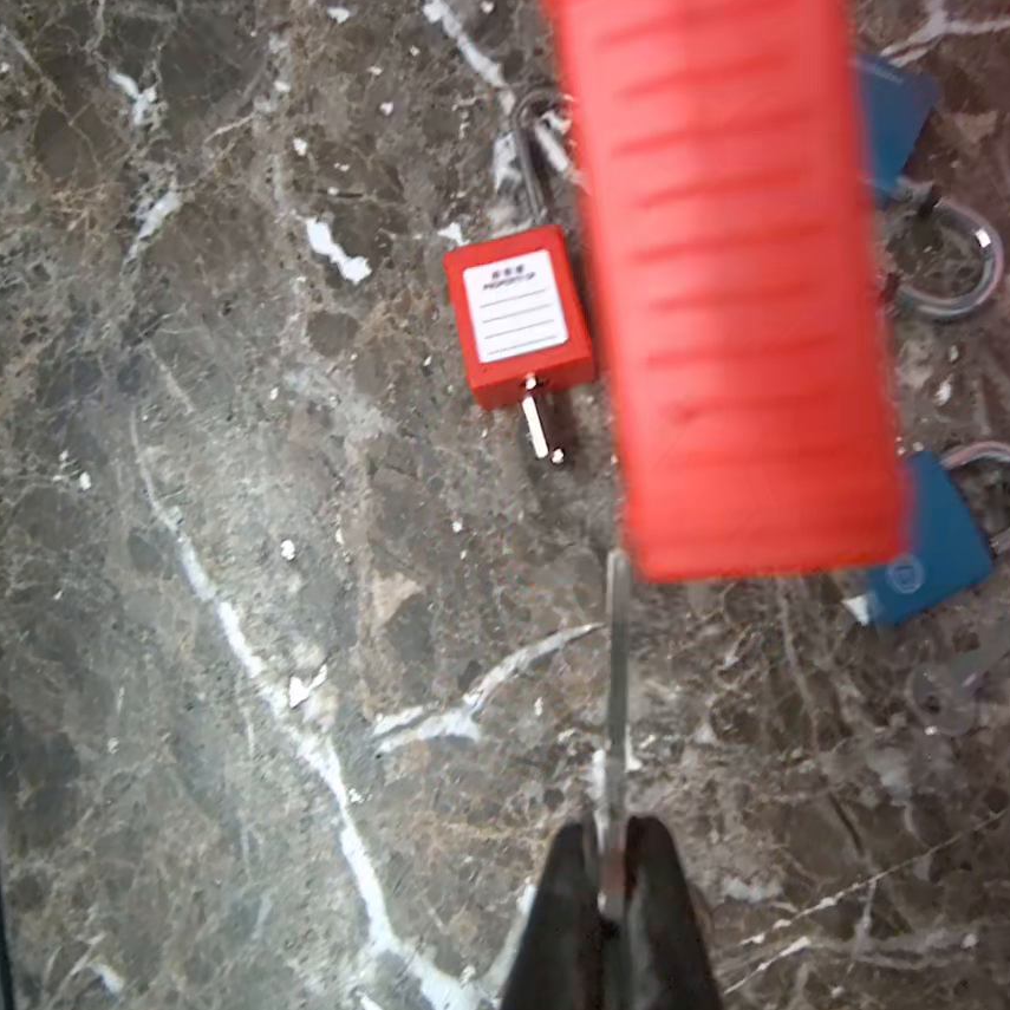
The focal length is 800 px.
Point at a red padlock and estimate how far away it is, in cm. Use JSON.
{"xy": [715, 229], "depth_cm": 5.6}
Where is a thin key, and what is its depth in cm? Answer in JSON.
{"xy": [618, 682], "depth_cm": 22.4}
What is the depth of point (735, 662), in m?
0.233
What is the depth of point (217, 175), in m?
0.288
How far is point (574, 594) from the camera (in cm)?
24.1
